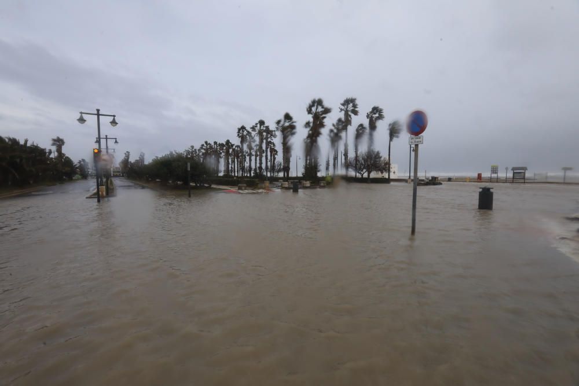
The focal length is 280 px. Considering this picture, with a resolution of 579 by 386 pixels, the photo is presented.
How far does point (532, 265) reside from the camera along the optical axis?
5.35 m

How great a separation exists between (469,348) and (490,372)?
1.15ft

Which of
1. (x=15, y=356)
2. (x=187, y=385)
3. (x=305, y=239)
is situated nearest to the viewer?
(x=187, y=385)

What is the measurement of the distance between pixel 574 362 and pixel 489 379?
3.14ft

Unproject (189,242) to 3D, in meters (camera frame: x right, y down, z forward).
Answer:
(-2.65, 1.32, 7.38)

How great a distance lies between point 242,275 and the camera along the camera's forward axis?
5.03 m

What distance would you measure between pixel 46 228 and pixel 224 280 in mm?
8519

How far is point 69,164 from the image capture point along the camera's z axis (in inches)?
2827

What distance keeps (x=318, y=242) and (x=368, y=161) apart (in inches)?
2062

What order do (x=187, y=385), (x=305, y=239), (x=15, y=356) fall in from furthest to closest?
(x=305, y=239)
(x=15, y=356)
(x=187, y=385)

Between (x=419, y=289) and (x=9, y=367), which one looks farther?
(x=419, y=289)

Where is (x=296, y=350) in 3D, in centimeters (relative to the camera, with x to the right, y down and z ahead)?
(7, 159, 281)

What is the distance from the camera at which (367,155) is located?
57.2 metres

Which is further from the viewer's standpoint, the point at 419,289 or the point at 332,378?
the point at 419,289

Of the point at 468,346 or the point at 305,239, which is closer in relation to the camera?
the point at 468,346

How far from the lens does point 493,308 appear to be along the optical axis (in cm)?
367

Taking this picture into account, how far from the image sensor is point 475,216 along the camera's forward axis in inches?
457

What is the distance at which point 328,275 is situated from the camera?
497 centimetres

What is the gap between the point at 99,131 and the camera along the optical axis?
73.5ft

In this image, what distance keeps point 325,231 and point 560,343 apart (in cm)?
620

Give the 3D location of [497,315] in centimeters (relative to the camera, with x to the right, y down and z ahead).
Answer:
(260, 153, 349)

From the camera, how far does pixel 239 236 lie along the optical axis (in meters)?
8.23

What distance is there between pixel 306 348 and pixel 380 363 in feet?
2.38
